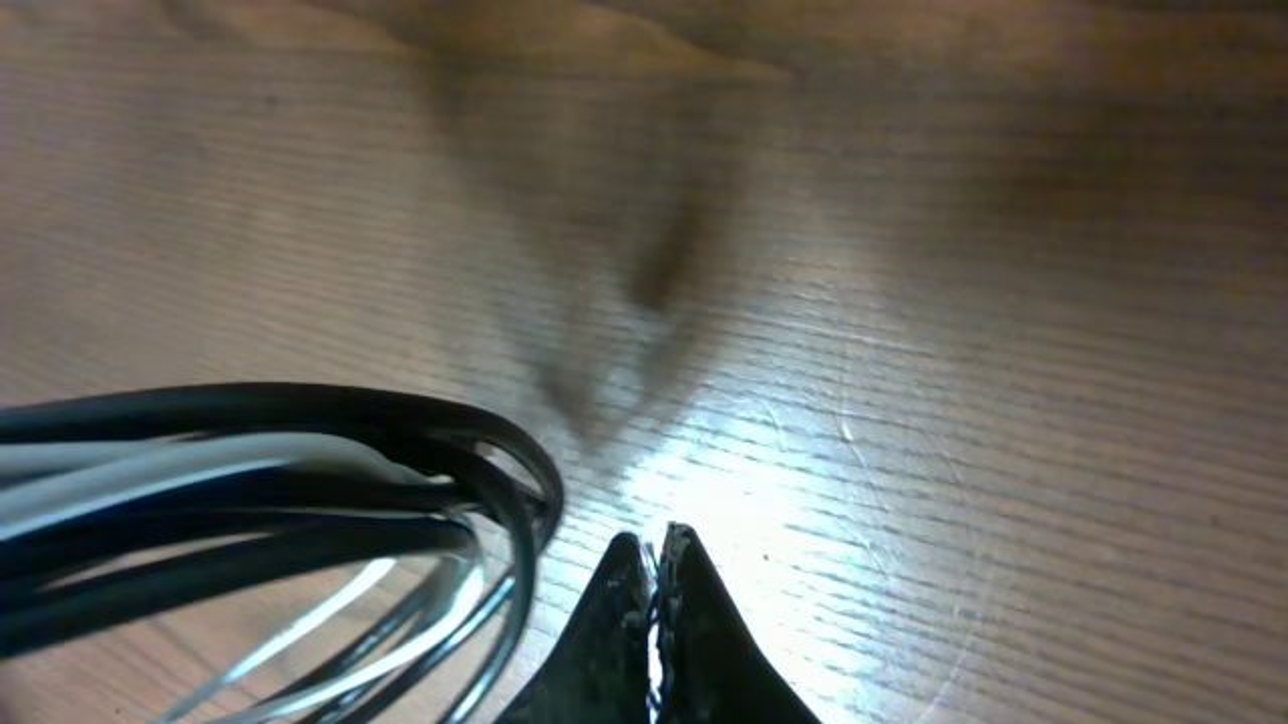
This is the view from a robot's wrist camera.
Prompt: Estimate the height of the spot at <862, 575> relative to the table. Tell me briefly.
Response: Its height is 0.0 centimetres.

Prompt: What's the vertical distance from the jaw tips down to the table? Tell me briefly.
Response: I'd estimate 8.4 centimetres.

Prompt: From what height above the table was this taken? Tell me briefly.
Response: The camera is at 16.4 centimetres.

